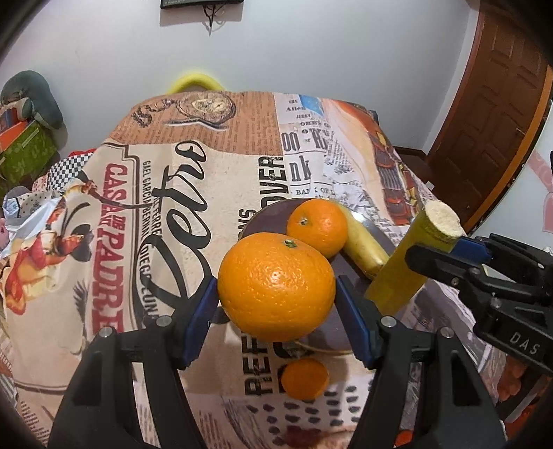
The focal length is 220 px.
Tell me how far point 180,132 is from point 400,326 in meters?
0.384

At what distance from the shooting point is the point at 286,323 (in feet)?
0.297

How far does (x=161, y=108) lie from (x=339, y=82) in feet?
3.952

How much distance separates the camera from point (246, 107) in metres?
0.416

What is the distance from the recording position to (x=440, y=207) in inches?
4.45

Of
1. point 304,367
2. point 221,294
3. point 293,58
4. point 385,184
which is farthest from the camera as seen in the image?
point 293,58

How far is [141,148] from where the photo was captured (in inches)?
11.33

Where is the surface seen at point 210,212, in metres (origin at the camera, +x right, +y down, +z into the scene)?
(-0.082, -0.015, 0.258)

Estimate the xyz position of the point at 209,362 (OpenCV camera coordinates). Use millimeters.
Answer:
(-56, 115, 146)

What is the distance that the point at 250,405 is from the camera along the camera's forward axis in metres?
0.126

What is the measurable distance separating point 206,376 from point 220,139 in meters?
0.345

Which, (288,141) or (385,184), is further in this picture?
(288,141)

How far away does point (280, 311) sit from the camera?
90 millimetres

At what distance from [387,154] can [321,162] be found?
0.594 ft

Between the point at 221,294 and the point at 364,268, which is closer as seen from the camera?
the point at 221,294

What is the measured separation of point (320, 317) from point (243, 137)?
346 mm

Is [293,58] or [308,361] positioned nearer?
[308,361]

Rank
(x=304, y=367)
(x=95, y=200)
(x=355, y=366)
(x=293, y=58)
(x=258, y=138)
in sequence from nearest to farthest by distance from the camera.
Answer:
(x=304, y=367)
(x=355, y=366)
(x=95, y=200)
(x=258, y=138)
(x=293, y=58)

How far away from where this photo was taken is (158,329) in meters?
0.066

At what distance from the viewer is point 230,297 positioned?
96 mm

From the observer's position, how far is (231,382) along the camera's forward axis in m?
0.137

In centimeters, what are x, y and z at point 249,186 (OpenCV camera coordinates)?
(-3.8, -5.3, 29.8)

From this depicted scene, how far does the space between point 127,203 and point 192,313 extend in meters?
0.240
